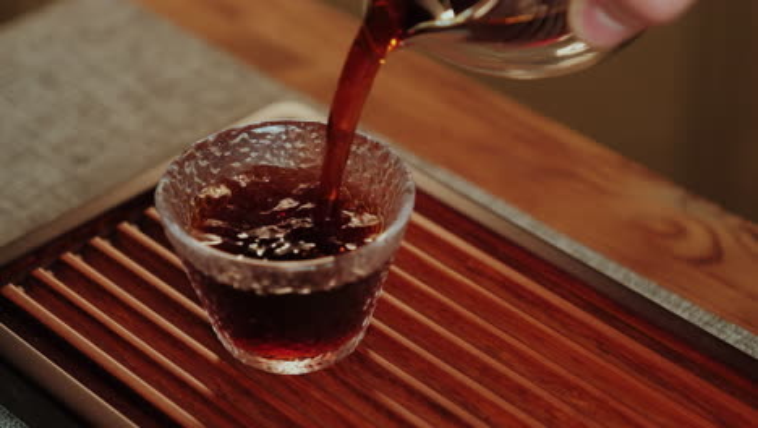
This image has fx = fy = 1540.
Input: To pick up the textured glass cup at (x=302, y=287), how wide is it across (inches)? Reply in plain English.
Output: That'd be about 2.6 inches.
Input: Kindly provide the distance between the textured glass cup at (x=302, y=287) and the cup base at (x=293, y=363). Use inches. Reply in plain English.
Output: Somewhere around 1.2 inches.
